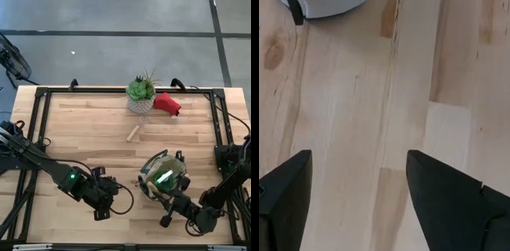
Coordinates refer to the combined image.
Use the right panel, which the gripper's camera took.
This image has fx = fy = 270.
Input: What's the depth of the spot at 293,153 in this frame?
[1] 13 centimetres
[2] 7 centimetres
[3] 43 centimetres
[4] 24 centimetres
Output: 4
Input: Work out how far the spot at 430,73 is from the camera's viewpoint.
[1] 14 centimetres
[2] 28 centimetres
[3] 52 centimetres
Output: 2
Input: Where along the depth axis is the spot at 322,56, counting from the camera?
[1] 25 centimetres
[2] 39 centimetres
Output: 1
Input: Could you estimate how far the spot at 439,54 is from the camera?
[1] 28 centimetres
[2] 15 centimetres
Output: 1
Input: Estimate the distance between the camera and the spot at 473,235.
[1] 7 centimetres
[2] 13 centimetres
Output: 1
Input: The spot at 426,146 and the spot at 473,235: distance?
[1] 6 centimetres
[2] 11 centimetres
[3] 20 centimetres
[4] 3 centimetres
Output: 3
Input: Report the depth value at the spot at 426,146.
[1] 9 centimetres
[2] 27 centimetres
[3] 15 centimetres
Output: 2
